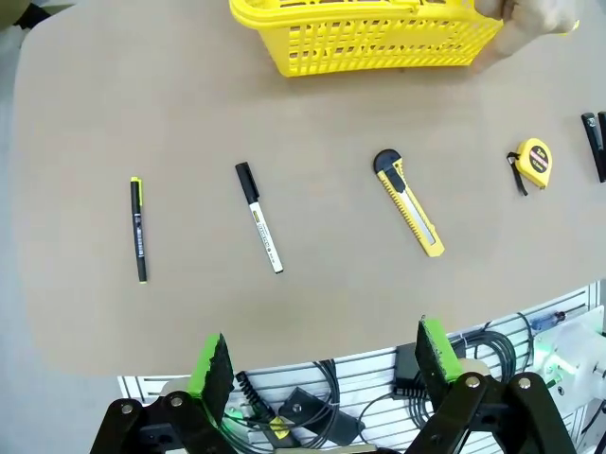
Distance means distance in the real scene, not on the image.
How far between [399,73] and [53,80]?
20.30 inches

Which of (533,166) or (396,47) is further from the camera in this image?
(533,166)

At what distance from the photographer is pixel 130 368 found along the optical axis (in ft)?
1.318

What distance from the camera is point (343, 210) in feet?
1.336

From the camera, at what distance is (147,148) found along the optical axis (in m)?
0.402

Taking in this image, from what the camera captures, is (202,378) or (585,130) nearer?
(202,378)

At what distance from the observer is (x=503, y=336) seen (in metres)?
0.550

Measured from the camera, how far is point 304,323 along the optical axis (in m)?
0.407

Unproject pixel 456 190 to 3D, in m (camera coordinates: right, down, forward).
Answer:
(0.201, -0.051, 0.410)

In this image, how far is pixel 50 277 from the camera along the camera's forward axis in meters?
0.399

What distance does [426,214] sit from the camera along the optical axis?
0.410 m

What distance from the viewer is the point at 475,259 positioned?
0.412 meters

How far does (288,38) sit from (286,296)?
284 mm

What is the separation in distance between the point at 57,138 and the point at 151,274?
0.253m

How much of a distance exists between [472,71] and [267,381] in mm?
588

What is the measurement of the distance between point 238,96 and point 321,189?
15.8 cm

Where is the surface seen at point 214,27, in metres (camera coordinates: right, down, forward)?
(-0.118, -0.276, 0.402)

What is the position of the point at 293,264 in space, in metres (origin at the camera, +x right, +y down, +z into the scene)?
(-0.010, 0.041, 0.407)

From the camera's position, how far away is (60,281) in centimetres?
39.9

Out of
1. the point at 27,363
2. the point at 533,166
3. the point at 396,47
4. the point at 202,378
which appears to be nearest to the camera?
the point at 202,378

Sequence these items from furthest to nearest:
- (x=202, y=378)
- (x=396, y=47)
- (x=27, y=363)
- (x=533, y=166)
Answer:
(x=27, y=363)
(x=533, y=166)
(x=396, y=47)
(x=202, y=378)

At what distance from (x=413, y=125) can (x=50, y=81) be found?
0.544 metres
